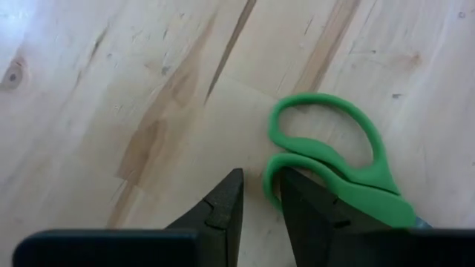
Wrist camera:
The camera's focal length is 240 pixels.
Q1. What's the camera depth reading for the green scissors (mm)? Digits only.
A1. 102

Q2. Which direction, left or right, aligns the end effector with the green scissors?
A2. right

